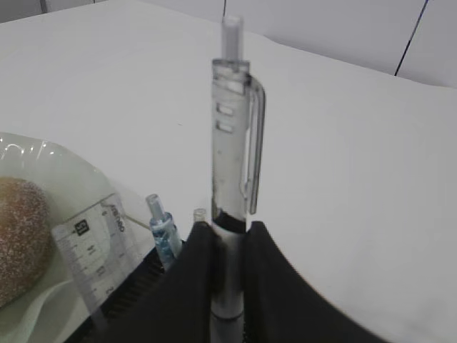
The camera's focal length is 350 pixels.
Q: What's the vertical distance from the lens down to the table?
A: 24.3 centimetres
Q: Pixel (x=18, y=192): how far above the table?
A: 6.1 centimetres
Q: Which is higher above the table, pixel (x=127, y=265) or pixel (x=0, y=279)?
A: Pixel (x=127, y=265)
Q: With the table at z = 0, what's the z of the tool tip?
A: 15.1 centimetres
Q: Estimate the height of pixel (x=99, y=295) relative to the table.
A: 11.3 centimetres
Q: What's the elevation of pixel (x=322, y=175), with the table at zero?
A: 0.0 centimetres
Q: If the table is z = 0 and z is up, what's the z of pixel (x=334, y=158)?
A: 0.0 centimetres
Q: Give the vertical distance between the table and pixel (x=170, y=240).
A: 11.7 centimetres
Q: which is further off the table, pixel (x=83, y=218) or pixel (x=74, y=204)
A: Pixel (x=83, y=218)
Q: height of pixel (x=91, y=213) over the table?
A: 13.8 centimetres
